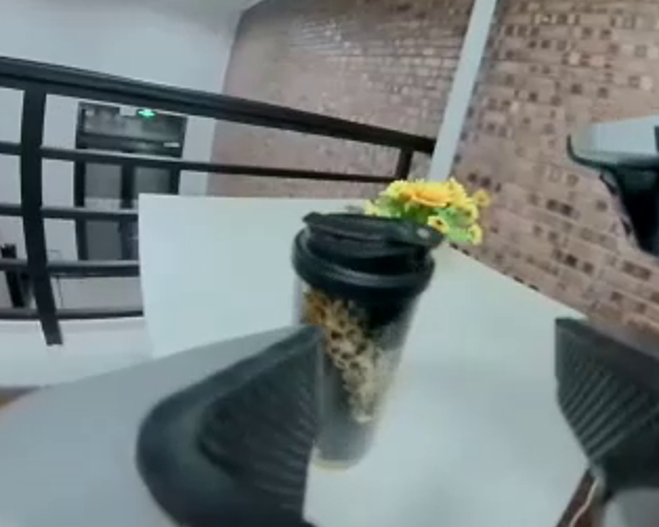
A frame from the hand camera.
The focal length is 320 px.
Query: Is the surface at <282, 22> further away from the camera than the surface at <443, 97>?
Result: Yes
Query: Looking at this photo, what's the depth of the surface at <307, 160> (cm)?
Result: The surface at <307, 160> sits about 243 centimetres away.
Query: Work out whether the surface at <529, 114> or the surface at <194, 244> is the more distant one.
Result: The more distant is the surface at <529, 114>.
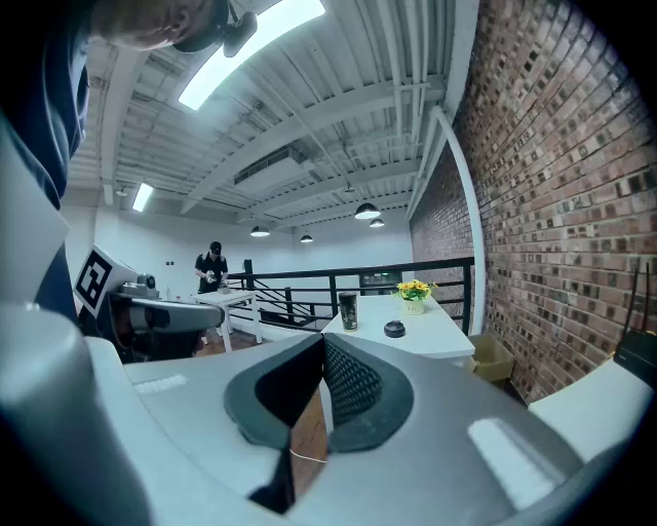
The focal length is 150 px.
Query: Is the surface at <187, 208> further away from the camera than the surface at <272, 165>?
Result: Yes
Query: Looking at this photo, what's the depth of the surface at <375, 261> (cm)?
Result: The surface at <375, 261> sits about 569 centimetres away.
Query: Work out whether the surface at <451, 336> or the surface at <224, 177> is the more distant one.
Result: The more distant is the surface at <224, 177>.
